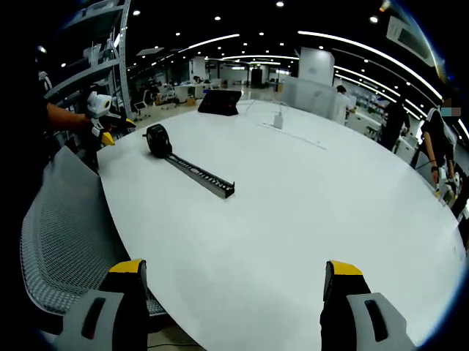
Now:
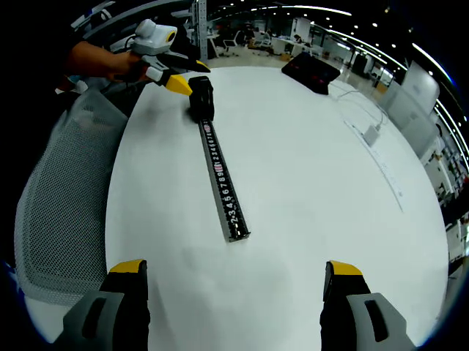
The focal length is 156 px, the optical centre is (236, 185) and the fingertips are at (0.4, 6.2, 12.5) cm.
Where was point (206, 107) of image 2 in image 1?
[165, 147]
